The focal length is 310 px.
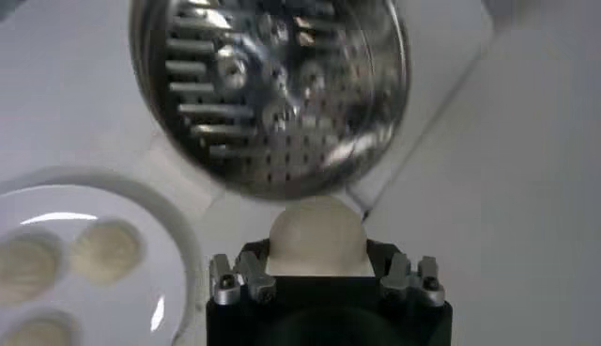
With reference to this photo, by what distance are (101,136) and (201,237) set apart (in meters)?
0.209

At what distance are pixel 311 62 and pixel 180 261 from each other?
14.27 inches

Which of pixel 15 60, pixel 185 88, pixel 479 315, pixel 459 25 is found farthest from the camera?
pixel 479 315

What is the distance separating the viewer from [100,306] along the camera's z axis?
449mm

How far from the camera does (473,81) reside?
0.686m

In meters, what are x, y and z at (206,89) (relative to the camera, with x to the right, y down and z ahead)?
(-0.114, -0.098, 0.358)

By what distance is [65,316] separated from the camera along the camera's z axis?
437 mm

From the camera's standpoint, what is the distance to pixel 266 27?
1.222 feet

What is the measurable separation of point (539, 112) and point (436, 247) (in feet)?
1.410

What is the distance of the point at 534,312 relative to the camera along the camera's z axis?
819 mm

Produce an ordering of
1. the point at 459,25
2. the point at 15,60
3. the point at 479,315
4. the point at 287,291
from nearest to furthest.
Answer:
the point at 287,291, the point at 15,60, the point at 459,25, the point at 479,315

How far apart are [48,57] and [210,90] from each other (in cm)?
24.8

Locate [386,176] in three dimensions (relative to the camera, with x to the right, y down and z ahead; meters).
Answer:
(0.167, 0.004, 0.622)

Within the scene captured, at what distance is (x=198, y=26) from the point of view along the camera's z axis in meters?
0.347

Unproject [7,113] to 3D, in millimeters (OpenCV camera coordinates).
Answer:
(-389, -80, 400)

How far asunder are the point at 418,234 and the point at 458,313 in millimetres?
243

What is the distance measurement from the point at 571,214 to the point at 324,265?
3.157ft

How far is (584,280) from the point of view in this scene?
875mm

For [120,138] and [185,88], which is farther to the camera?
[120,138]

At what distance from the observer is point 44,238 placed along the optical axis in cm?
41.9

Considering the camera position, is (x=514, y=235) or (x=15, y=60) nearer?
(x=15, y=60)

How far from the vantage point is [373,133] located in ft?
1.301

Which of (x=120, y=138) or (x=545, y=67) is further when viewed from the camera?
(x=545, y=67)
